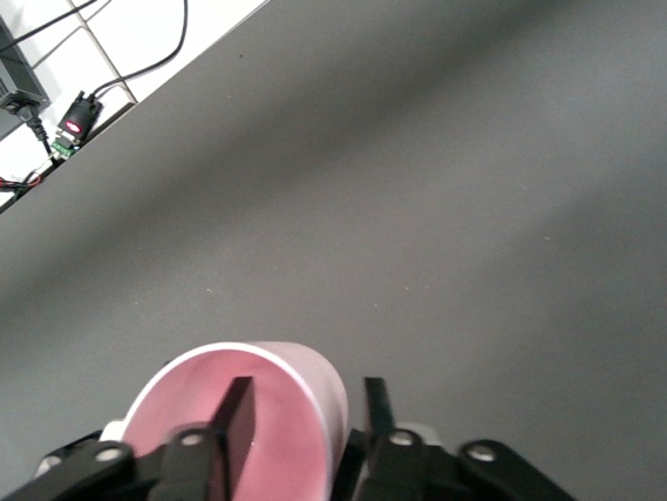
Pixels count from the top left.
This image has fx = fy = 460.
Between point 67,327 and point 650,326, the greater distance from the camera belongs to point 67,327.
As the crow flies, point 650,326 to point 222,114 is 55cm.
Point 604,142 sits 49cm from the camera.
The segment joining point 604,142 and point 648,410 has a length of 30cm.
